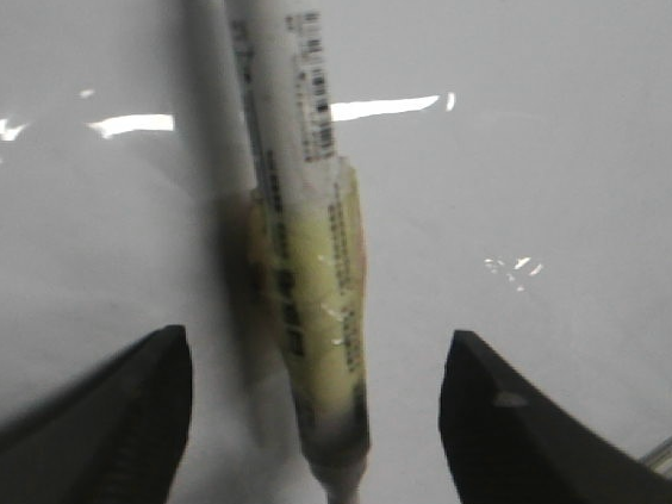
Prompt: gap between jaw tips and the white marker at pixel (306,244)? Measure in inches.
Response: 1 in

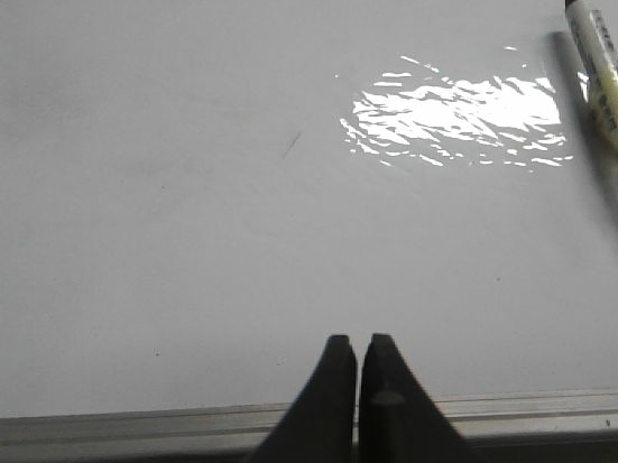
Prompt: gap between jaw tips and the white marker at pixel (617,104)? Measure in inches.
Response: 8 in

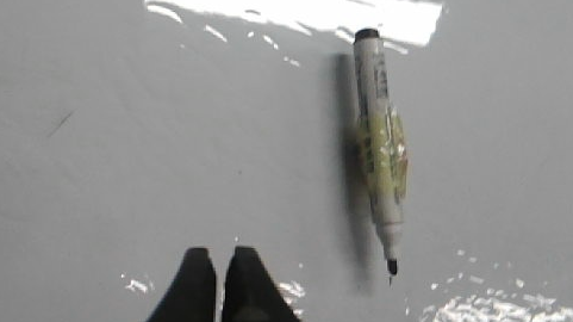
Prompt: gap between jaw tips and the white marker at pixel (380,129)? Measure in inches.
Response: 8 in

